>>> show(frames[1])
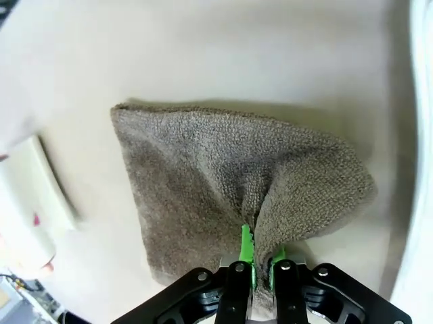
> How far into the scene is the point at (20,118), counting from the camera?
Depth: 20.6 centimeters.
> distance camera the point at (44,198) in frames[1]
Roughly 20.2 centimeters.
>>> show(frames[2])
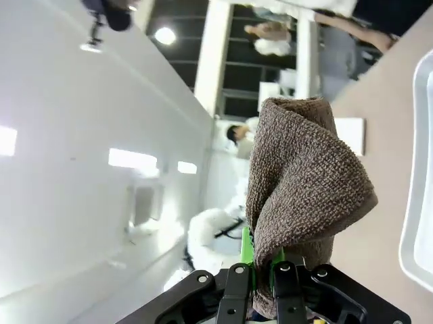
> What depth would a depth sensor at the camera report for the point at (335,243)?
Around 70.8 centimeters.
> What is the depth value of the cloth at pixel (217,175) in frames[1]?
The camera is 13.1 centimeters from the cloth at pixel (217,175) in frames[1].
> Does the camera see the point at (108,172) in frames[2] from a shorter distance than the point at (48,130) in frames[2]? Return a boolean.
False
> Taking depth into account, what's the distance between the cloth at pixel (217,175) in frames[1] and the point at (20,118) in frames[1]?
Somewhere around 23.0 centimeters.
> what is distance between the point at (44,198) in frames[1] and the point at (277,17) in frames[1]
Roughly 24.3 centimeters in a straight line.
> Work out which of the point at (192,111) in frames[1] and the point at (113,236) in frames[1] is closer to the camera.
The point at (192,111) in frames[1] is closer.
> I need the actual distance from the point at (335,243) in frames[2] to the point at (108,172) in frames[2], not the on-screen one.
It's about 227.1 centimeters.
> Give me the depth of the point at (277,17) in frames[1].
The point at (277,17) in frames[1] sits about 9.9 centimeters away.
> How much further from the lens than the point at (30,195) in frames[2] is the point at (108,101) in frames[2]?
81.4 centimeters farther.
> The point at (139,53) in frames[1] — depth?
The camera is 13.1 centimeters from the point at (139,53) in frames[1].
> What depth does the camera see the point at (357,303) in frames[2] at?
7.3 centimeters.
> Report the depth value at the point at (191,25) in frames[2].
620.0 centimeters, roughly.
